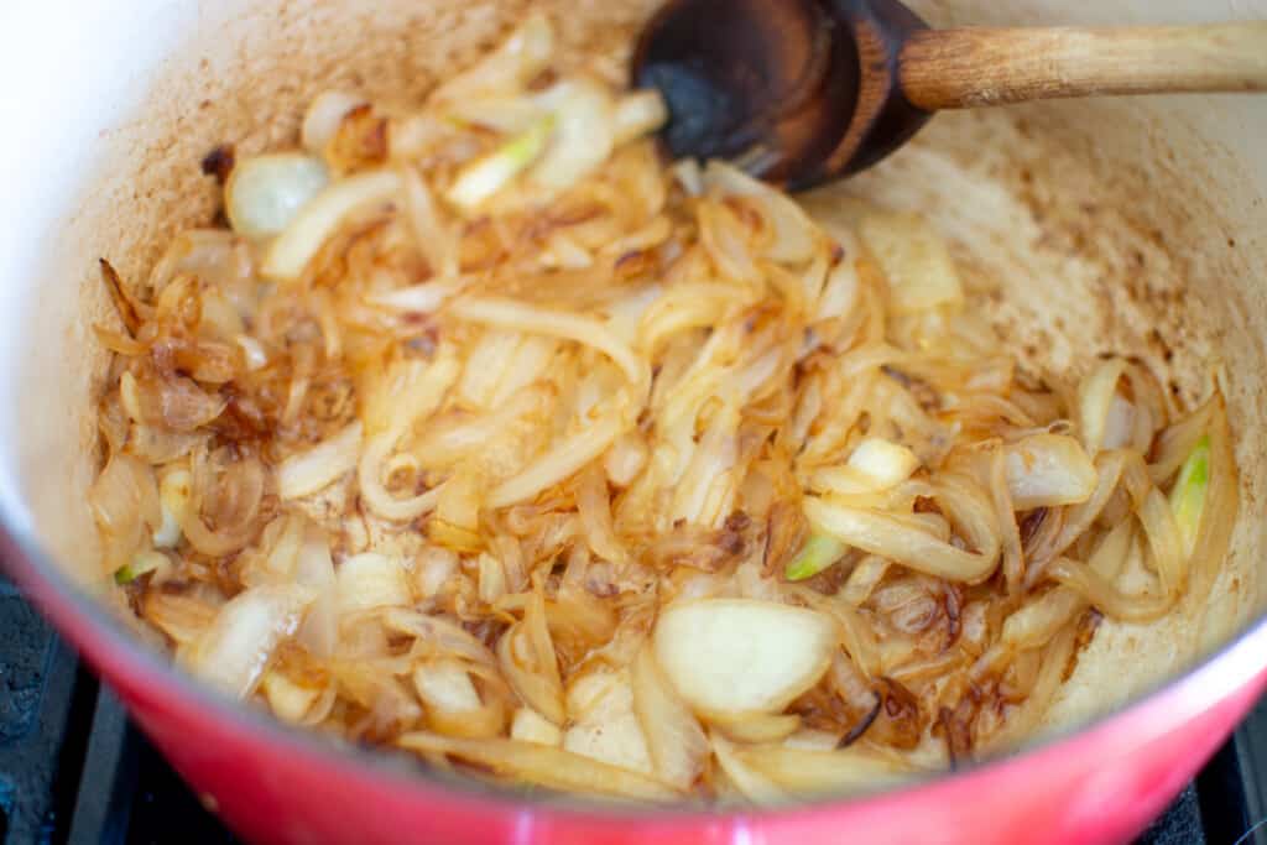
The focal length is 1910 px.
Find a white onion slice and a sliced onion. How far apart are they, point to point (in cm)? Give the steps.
White onion slice: at (741, 653), depth ≈ 41.7 cm
Sliced onion: at (543, 766), depth ≈ 39.6 cm
Offset across the image ≈ 4.7 cm
Depth offset = 41.7 − 39.6 = 2.1 cm
Straight-line distance = √(offset across the image² + depth offset²) = √(4.7² + 2.1²) = 5.1 cm
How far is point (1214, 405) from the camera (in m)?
0.456
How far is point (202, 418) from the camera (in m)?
0.455
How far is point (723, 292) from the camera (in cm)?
48.4
